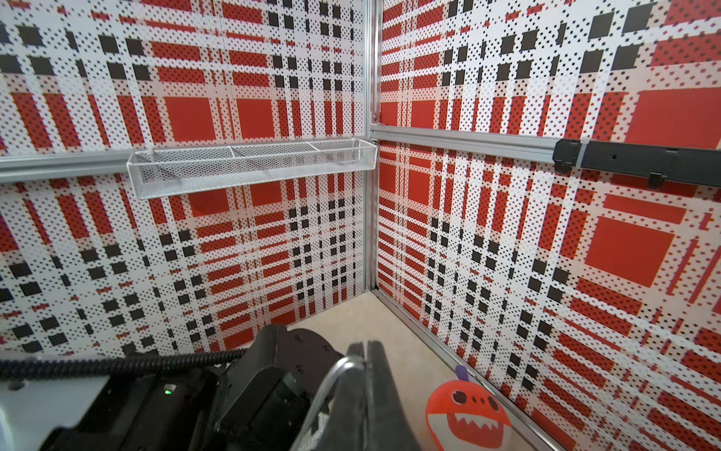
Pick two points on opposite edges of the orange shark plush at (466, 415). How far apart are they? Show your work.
Actual size ≈ 12.6 cm
Edges: (426, 415), (507, 415)
Size in pixels = 507 - 426 = 81 px
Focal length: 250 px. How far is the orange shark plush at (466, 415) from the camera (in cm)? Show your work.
Depth = focal length × actual size / size in pixels = 250 × 12.6 / 81 = 38.9 cm
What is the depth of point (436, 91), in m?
0.506
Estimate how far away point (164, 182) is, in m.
0.441
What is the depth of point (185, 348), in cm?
59.1
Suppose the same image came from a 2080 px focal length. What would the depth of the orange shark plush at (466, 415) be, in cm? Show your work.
Depth = focal length × actual size / size in pixels = 2080 × 12.6 / 81 = 323.6 cm
